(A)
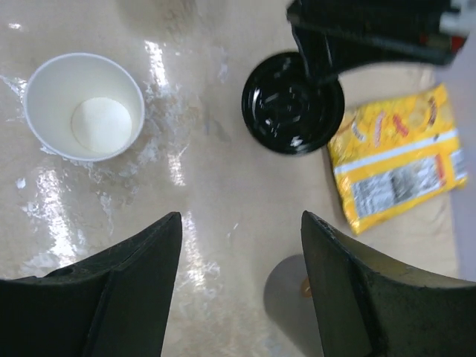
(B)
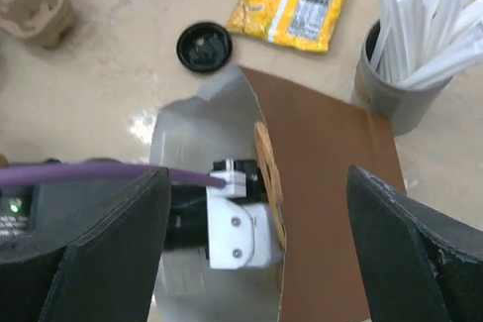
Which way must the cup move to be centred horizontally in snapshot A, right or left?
right
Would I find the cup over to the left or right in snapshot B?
right
